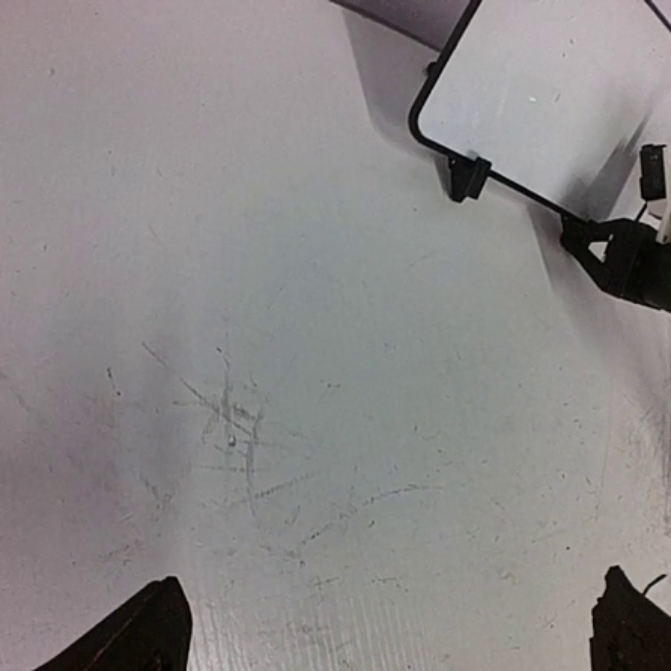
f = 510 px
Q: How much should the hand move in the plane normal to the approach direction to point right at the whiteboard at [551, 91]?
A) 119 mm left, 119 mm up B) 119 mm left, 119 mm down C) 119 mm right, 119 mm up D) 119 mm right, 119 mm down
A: C)
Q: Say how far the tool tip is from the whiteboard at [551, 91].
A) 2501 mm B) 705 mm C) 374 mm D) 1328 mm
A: C)
